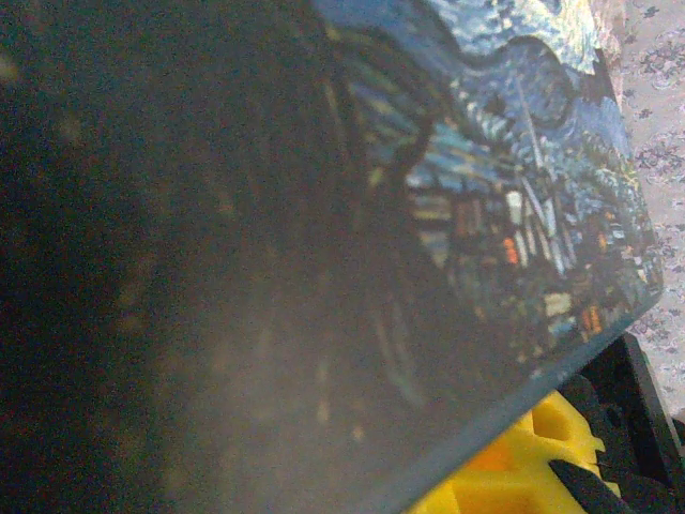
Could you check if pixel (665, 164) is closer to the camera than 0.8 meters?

yes

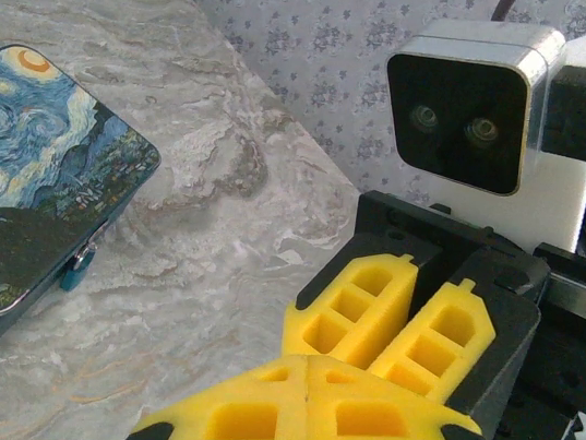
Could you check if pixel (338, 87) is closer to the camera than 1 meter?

yes

